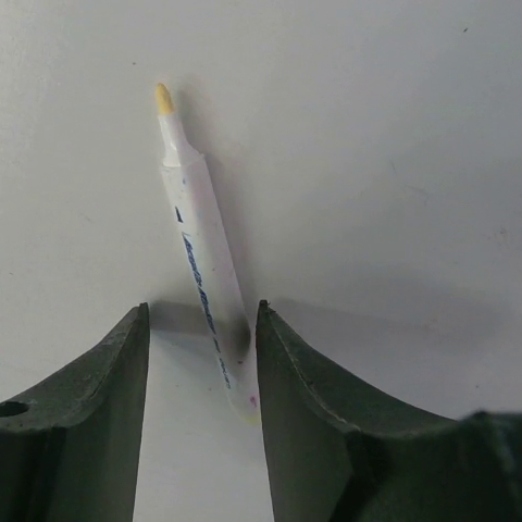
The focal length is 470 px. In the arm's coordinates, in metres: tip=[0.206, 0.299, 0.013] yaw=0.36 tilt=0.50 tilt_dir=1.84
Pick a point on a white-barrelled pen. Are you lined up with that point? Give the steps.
White-barrelled pen: at (184, 171)
Going straight down, the gripper lands at: (204, 311)
Gap right in the image ≈ -0.005 m
Gap up in the image ≈ 0.046 m
Image right, in the arm's axes = (cos(yaw), sin(yaw)) = (cos(0.36), sin(0.36)) = (0.936, 0.352)
Image up, in the arm's axes = (-sin(yaw), cos(yaw)) = (-0.352, 0.936)
Move = gap right * image right + gap up * image up = -0.005 * (0.936, 0.352) + 0.046 * (-0.352, 0.936) = (-0.021, 0.041) m
Goal = tip + move = (0.206, 0.299) + (-0.021, 0.041) = (0.185, 0.340) m
Length of the move = sqrt((-0.021)^2 + 0.041^2) = 0.046 m
Lined up (within 0.02 m)? 0.046 >= 0.02, so no
